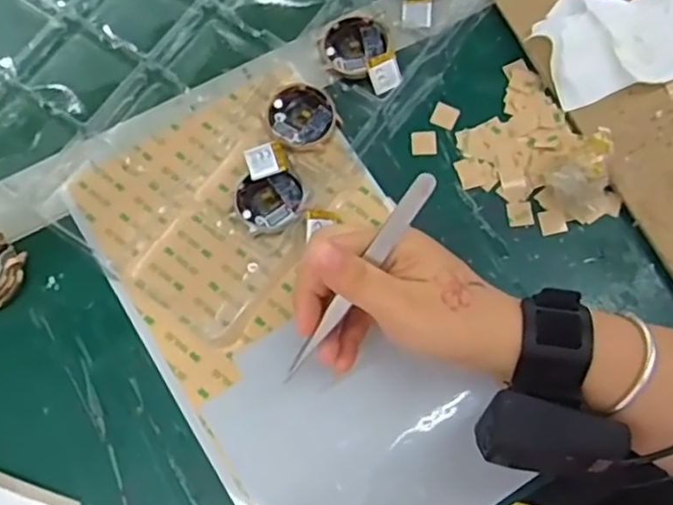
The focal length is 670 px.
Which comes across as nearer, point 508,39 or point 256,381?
point 256,381

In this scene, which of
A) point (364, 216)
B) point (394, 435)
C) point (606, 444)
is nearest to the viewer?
point (606, 444)

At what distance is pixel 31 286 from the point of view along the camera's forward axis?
40.8cm

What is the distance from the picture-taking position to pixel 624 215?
409 millimetres

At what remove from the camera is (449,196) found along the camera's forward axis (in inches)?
16.42

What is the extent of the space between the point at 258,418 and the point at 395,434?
0.258ft

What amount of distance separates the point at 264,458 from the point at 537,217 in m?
0.217

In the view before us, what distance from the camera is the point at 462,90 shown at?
43.9cm

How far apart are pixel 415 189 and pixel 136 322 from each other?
0.188 meters

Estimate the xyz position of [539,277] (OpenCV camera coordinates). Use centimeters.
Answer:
(12.2, 1.5, 39.7)

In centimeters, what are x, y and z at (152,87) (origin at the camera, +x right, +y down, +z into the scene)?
(-12.0, -10.7, 44.5)

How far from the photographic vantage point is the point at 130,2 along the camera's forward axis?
0.476 m

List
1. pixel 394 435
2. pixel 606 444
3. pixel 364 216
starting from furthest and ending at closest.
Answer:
pixel 364 216
pixel 394 435
pixel 606 444

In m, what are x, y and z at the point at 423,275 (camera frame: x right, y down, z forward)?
(0.043, 0.011, 0.323)

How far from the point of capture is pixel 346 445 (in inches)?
14.70

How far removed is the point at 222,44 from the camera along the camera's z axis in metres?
0.454

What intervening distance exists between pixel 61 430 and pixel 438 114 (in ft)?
0.976

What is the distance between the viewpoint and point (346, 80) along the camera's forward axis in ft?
1.438

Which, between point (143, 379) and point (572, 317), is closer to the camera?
point (572, 317)

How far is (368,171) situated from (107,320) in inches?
7.15

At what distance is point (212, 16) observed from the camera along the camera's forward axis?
1.496ft

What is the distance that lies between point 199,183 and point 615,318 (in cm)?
25.6
